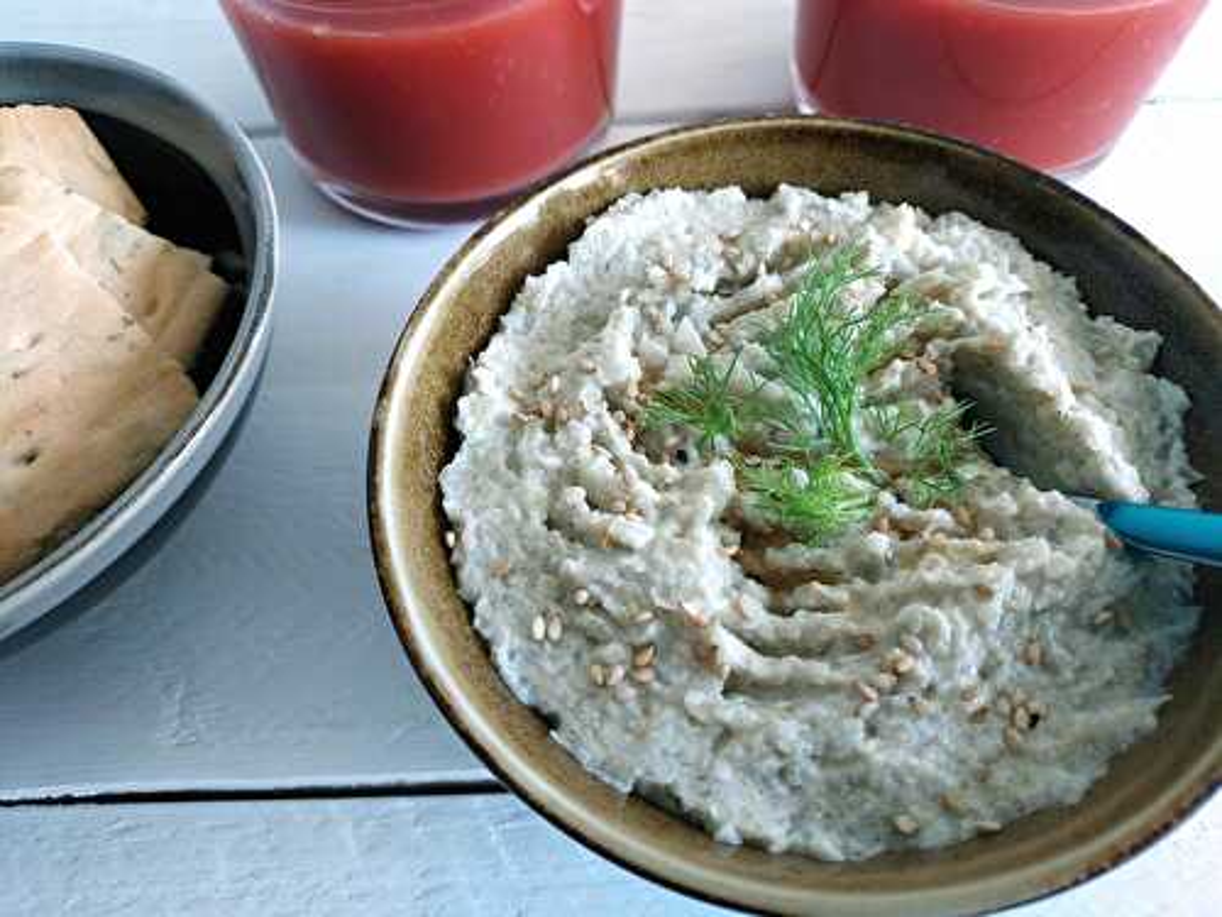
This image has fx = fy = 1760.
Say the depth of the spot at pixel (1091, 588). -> 0.262 m
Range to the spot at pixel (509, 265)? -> 0.296 m
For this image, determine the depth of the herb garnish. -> 0.277 m
